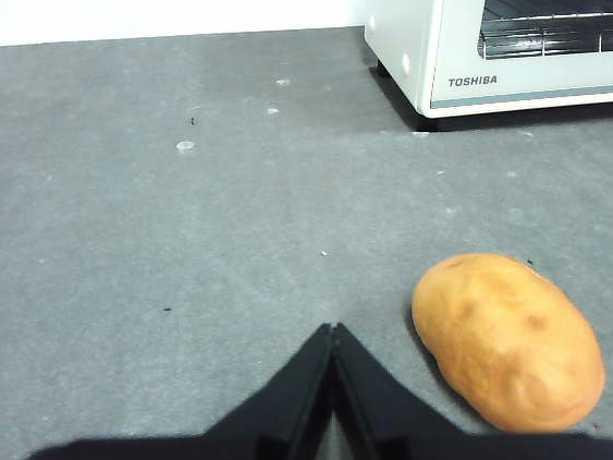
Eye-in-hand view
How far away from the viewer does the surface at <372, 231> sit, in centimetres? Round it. 33 cm or so.
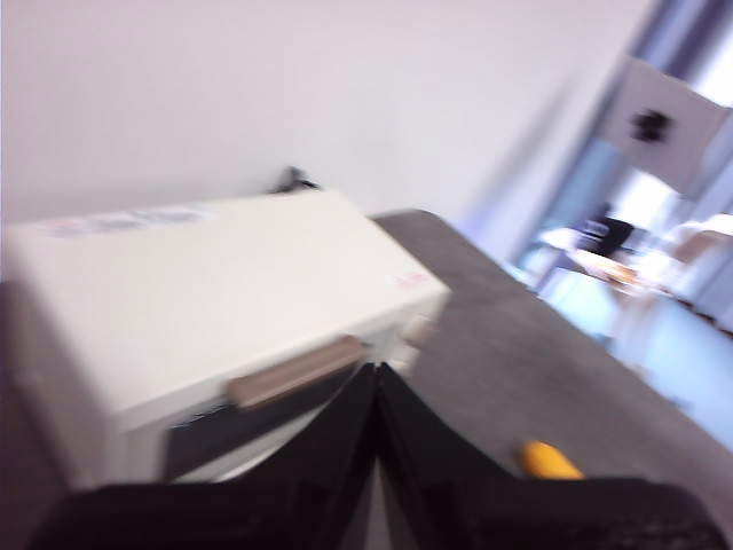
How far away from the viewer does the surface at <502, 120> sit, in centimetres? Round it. 118 cm or so.
